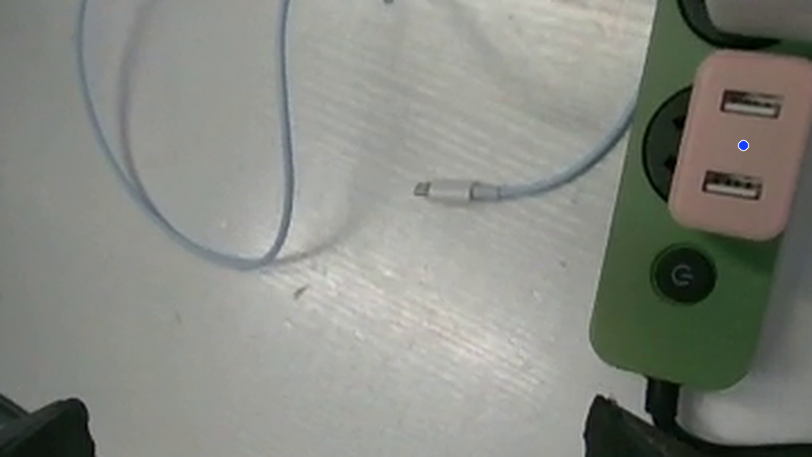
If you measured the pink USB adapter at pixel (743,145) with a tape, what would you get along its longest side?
4.0 centimeters
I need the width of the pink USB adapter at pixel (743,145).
2.5 centimeters
